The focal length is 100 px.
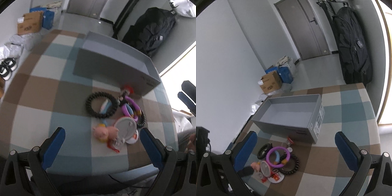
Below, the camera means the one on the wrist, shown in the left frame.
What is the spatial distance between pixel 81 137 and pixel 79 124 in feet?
0.069

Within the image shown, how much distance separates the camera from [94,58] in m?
0.148

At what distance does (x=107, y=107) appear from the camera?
0.507ft

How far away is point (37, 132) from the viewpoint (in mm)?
109

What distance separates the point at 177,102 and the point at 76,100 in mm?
985

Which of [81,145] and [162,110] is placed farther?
[162,110]

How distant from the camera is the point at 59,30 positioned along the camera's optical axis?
25.5cm

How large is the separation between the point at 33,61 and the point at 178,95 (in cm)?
33.9

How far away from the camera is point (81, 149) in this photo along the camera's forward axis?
121mm

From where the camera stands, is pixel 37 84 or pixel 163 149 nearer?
pixel 163 149

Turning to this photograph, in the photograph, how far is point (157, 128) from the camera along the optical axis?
190mm

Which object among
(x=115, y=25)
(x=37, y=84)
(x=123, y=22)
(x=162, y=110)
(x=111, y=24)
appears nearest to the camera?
(x=37, y=84)

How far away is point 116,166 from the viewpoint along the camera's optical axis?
12.1 cm

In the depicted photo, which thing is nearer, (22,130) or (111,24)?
(22,130)

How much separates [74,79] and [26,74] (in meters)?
0.102

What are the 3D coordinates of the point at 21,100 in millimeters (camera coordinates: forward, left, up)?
(120, 126, -2)

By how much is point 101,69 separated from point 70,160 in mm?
158

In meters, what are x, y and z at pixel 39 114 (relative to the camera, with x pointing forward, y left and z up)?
(0.124, 0.089, -0.023)

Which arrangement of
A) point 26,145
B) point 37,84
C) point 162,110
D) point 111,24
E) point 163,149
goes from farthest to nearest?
1. point 111,24
2. point 162,110
3. point 37,84
4. point 26,145
5. point 163,149

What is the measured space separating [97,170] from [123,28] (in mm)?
1483

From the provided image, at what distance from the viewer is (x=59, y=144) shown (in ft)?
0.283

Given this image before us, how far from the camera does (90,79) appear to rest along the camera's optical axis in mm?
191

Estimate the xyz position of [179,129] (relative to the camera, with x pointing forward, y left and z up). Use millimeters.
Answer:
(883, -1094, -414)
